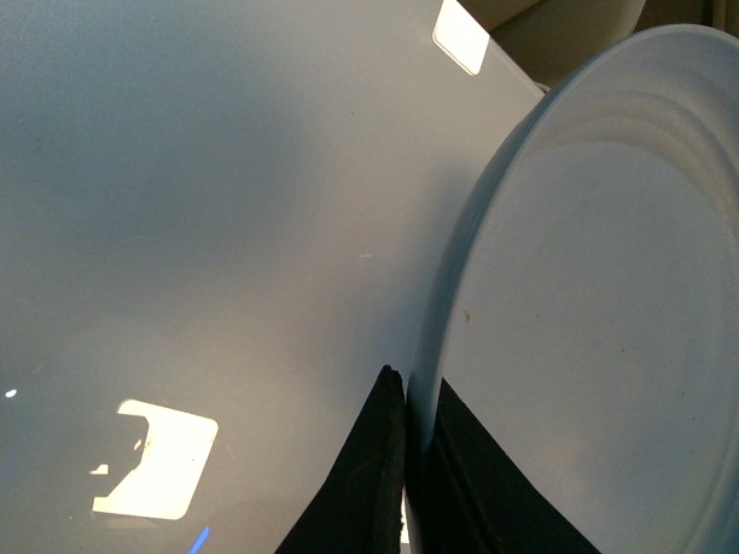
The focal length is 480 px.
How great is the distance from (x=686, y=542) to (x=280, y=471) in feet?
0.912

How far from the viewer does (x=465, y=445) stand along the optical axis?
0.075 metres

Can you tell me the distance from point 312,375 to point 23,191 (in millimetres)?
235

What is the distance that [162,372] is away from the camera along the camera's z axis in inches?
12.85

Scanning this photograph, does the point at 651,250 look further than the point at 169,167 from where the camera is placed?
No

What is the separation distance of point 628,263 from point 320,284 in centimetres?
28.0

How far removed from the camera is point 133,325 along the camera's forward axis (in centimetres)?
31.7

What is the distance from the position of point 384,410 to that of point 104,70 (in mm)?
333

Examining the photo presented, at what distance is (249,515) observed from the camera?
0.357 metres

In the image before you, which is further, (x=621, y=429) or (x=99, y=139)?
(x=99, y=139)

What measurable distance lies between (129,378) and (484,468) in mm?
302

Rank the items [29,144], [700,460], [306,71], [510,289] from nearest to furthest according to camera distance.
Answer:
1. [510,289]
2. [700,460]
3. [29,144]
4. [306,71]

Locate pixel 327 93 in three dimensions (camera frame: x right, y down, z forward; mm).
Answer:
(-36, -158, 416)

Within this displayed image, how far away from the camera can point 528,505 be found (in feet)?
0.213

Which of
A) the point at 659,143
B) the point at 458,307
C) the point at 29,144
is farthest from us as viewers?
the point at 29,144

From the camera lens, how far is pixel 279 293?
0.381 m

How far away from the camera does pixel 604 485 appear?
15.3 centimetres

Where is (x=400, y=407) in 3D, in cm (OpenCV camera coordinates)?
(0.5, 2.2, 8.3)

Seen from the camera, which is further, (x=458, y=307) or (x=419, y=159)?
(x=419, y=159)

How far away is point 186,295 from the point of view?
339mm

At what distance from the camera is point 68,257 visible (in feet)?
0.972

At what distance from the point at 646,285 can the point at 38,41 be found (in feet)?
1.168

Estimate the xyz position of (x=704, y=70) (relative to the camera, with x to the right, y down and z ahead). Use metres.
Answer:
(0.095, -0.059, 0.137)
